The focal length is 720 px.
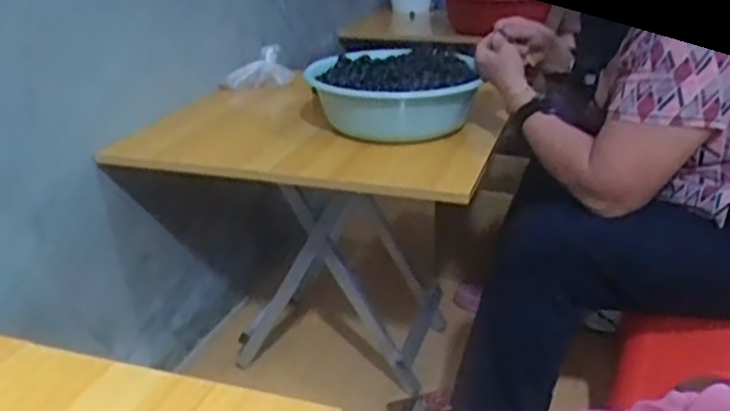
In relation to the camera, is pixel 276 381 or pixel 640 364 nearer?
pixel 640 364

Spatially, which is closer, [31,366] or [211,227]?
[31,366]

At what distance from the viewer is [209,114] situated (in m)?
1.385

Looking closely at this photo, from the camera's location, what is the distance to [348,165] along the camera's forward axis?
113.9 cm

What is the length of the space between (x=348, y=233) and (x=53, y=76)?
72.0 centimetres

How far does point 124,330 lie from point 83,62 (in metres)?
0.495

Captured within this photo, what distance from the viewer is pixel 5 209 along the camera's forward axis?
3.262 feet

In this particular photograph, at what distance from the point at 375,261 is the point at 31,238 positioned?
2.553 ft

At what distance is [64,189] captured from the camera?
1100 mm

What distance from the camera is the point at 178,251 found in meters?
1.407

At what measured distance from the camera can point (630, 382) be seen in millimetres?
1115

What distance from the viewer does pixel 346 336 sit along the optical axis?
1563 millimetres

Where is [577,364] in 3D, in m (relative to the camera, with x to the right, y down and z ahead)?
(0.421, 0.315, 1.417)

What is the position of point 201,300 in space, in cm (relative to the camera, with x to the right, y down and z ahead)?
(-34.3, 19.8, 150.1)

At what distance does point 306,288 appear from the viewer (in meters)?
1.538

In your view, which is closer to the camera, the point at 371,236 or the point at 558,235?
the point at 558,235

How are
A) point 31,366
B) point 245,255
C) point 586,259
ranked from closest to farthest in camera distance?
point 31,366 < point 586,259 < point 245,255

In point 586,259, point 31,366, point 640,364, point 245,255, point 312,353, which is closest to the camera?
point 31,366

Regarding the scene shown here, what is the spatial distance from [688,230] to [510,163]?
0.869m

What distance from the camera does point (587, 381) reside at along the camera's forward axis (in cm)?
144.3

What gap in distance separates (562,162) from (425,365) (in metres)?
0.757

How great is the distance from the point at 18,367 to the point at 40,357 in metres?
0.021

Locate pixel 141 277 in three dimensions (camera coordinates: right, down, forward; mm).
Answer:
(-416, 133, 1333)
